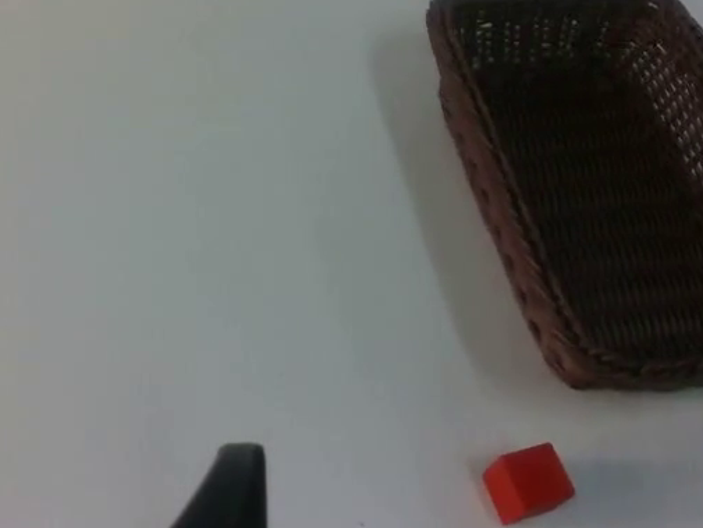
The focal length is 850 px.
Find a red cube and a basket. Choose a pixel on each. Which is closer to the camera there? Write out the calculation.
Red cube: pixel (529, 482), depth ~ 42.2 cm
Basket: pixel (487, 180), depth ~ 51.9 cm
Depths: 42.2 < 51.9
Closer: red cube
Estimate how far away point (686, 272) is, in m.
0.53
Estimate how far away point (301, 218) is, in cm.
52.8
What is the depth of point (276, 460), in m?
0.44
